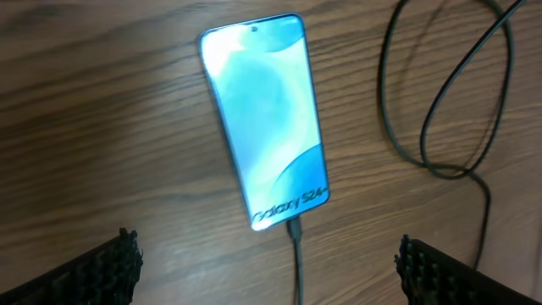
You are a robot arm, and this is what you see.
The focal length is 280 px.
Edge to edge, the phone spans 2.9 inches.
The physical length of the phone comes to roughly 6.1 inches.
